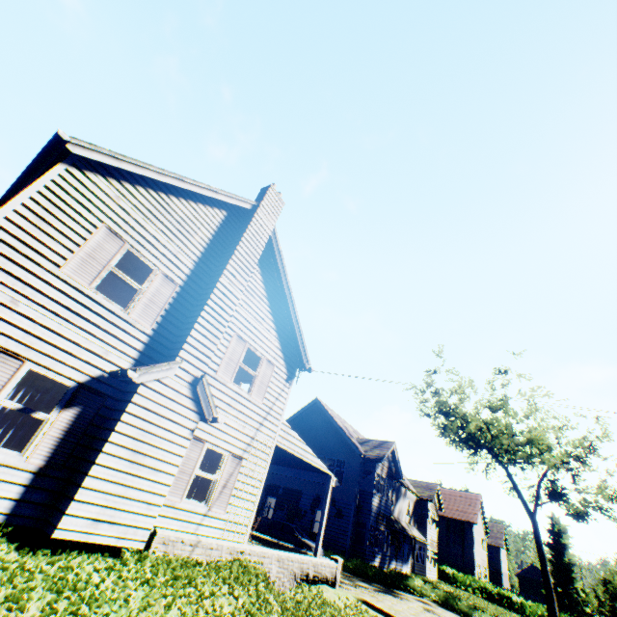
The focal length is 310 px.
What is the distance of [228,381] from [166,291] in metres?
3.53

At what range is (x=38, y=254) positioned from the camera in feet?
21.6

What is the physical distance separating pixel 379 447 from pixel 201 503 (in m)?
20.0

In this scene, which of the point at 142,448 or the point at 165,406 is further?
the point at 165,406

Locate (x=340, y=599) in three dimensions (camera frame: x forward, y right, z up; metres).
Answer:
(11.81, 1.24, -11.13)

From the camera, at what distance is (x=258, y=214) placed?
11867mm

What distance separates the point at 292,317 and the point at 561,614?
42410mm

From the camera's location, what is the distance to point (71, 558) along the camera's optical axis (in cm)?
584

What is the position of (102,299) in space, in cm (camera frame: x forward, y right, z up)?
(750, -500, 22)

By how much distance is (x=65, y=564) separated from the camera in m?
5.69

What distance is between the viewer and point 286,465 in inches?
623

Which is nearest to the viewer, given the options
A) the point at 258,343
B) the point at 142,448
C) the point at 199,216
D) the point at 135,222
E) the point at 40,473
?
the point at 40,473

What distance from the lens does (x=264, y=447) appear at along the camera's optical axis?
37.1 ft

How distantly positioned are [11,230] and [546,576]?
121ft

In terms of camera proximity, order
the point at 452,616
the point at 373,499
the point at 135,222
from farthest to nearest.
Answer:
the point at 373,499
the point at 452,616
the point at 135,222

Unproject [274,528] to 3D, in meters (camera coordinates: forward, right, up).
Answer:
(20.31, -2.25, -14.50)

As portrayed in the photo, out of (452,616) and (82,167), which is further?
(452,616)

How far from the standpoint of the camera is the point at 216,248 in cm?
1067

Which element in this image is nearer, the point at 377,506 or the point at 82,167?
the point at 82,167

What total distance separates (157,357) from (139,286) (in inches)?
77.3

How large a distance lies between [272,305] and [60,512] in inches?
337

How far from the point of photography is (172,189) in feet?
31.2

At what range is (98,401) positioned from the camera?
7117 millimetres
